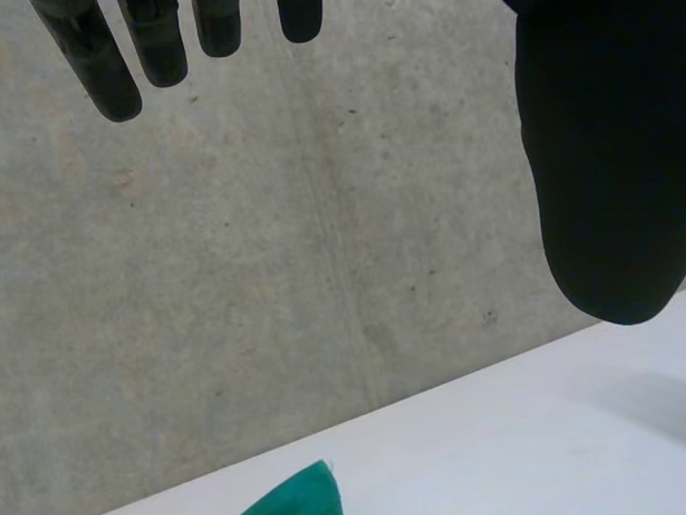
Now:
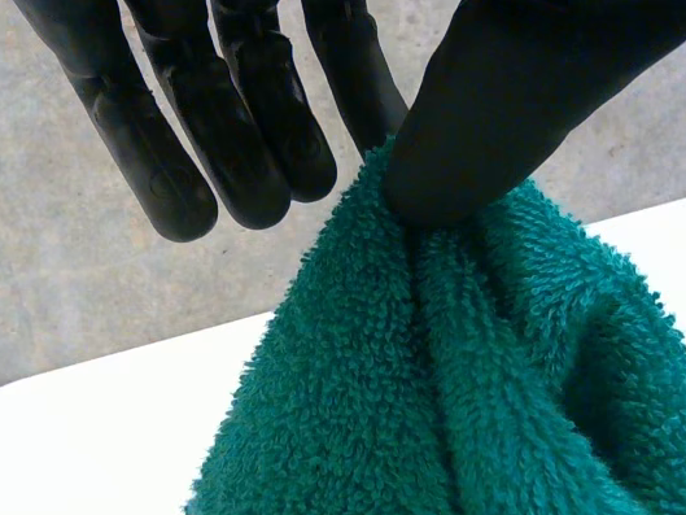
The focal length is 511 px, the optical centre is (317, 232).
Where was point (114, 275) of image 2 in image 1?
[106, 428]
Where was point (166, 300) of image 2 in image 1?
[160, 449]
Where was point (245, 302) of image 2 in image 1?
[241, 444]
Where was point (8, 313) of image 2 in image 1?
out of view
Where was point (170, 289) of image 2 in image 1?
[164, 438]
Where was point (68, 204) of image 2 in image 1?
[58, 360]
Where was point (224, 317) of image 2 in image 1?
[221, 461]
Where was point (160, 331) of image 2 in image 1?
[154, 483]
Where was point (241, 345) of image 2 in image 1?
[240, 498]
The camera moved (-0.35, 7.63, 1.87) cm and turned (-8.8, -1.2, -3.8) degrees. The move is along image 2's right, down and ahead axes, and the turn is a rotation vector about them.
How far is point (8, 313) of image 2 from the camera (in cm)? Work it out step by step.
Same point in image 1: out of view, so can't triangulate
Estimated depth: about 65.2 cm
